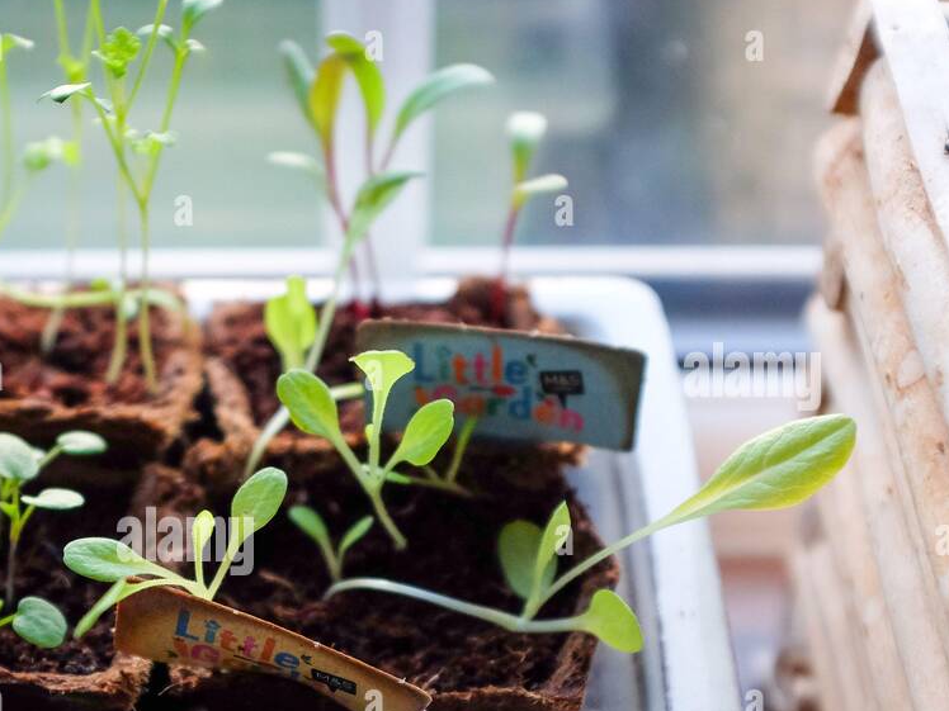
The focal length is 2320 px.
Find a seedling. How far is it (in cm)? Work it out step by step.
Location: (728, 489)
Edge pixels: (333, 592), (851, 440)
Apparent size = √((851 − 333)² + (592 − 440)²) = 540 px
True size ≈ 6.2 cm
Depth = focal length × true size ÷ apparent size = 2320 × 6.2 ÷ 540 = 26.6 cm
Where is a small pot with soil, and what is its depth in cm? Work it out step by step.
Location: (406, 633)
Edge pixels: (169, 688), (618, 573)
Apparent size = √((618 − 169)² + (688 − 573)²) = 463 px
True size ≈ 5.8 cm
Depth = focal length × true size ÷ apparent size = 2320 × 5.8 ÷ 463 = 29.1 cm
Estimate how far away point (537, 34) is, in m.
0.375
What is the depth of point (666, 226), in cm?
38.5
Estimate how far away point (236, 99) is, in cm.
39.9
